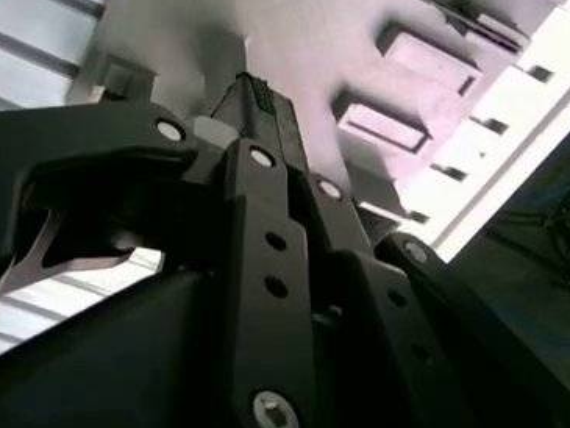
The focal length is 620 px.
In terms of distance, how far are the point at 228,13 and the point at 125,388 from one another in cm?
28.5

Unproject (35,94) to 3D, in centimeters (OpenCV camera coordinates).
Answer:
(-14.7, -7.0, 34.6)

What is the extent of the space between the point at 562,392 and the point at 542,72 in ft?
1.036

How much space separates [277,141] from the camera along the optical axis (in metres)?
0.142

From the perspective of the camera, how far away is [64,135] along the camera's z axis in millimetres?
98

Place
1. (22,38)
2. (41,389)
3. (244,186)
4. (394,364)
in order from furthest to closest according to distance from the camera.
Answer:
(22,38)
(244,186)
(394,364)
(41,389)

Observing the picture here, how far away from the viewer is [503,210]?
146.5 centimetres

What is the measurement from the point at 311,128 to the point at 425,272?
0.261 m

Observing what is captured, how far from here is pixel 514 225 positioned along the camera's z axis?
147.0cm

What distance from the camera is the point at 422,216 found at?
43.8 centimetres

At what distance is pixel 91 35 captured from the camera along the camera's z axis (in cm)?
32.8

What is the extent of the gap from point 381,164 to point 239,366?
336mm

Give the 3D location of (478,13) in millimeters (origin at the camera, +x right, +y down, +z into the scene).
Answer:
(98, -103, 320)

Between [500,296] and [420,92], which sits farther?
[500,296]

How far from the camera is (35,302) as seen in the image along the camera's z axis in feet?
1.468

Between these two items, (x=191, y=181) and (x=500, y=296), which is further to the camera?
(x=500, y=296)

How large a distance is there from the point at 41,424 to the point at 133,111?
2.67 inches

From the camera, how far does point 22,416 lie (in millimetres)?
60

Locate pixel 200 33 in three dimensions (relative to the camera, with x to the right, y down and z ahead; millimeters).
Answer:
(-46, -99, 330)

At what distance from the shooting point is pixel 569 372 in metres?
2.020

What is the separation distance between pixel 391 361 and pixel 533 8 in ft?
1.027

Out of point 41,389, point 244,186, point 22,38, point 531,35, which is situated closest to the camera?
point 41,389

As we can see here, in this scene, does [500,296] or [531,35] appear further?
[500,296]
